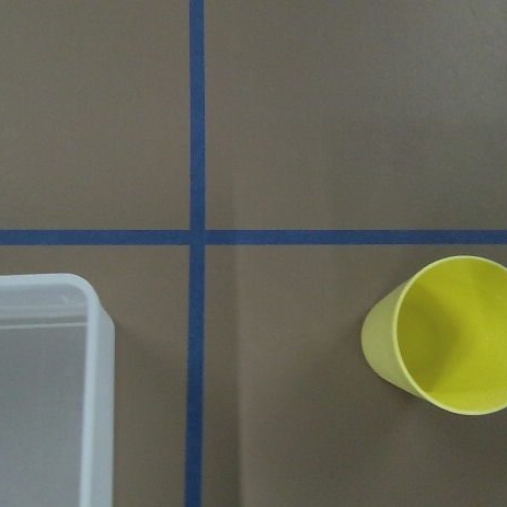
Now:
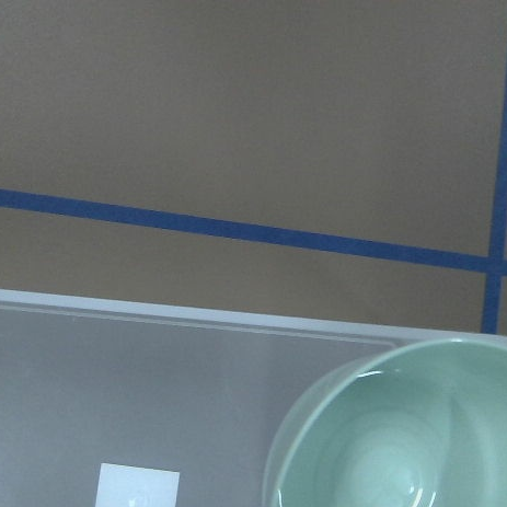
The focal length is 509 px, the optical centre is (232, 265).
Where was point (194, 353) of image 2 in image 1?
out of view
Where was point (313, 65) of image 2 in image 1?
out of view
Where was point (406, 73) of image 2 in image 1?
[47, 46]
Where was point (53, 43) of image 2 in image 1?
out of view
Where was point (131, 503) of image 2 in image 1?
out of view
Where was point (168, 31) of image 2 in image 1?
out of view
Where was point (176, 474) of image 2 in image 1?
out of view
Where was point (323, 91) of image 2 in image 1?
out of view
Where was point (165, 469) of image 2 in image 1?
out of view
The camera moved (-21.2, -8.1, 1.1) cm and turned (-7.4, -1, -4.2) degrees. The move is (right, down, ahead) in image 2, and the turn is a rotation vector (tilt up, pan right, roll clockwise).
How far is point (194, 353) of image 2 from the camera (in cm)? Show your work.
In image 1: out of view, so can't triangulate
Depth by eye ≈ 29.6 cm
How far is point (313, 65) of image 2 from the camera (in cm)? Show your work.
In image 1: out of view, so can't triangulate
Depth by eye ≈ 30.6 cm
